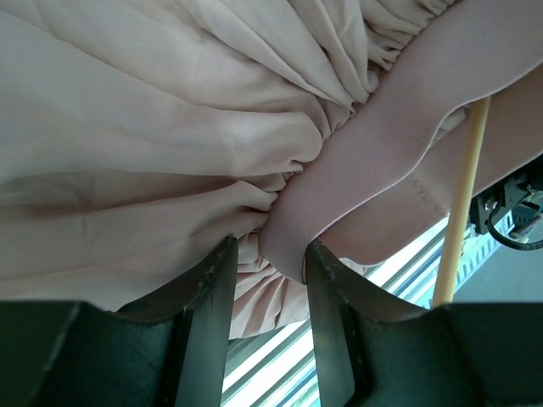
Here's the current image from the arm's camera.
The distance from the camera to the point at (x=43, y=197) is 12 cm.
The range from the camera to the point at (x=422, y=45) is 13 cm.
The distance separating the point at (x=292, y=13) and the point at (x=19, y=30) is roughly 9 cm.
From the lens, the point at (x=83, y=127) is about 11 cm away.
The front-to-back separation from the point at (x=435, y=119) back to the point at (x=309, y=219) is 2 cm.
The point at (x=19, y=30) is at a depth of 9 cm.
